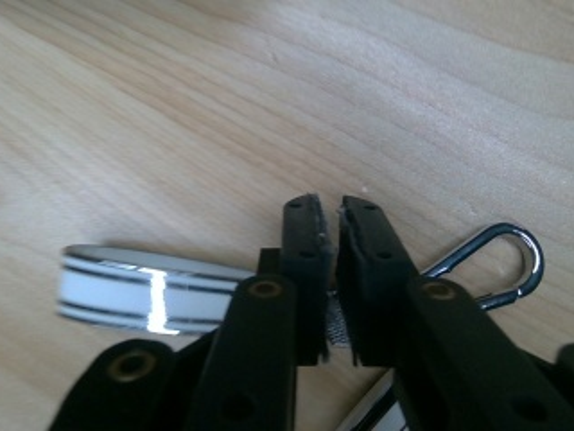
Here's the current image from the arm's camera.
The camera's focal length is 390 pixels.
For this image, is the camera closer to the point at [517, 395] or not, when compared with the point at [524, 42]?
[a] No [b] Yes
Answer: b
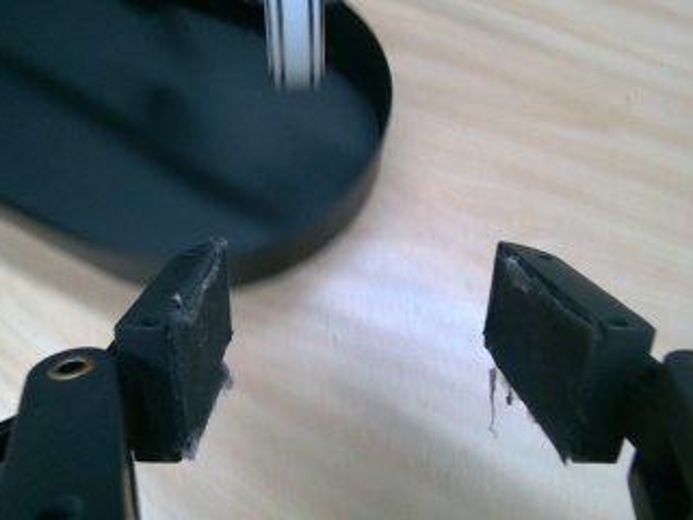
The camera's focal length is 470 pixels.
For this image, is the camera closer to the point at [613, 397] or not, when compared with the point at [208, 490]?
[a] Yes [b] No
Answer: a
